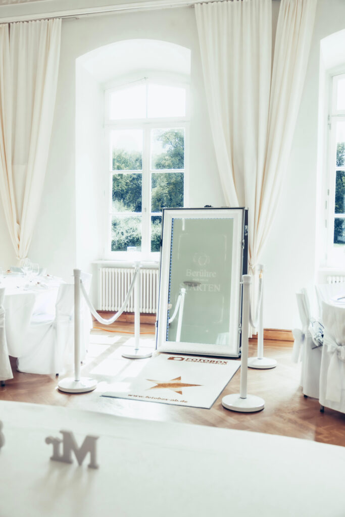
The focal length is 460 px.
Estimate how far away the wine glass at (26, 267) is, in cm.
434.8
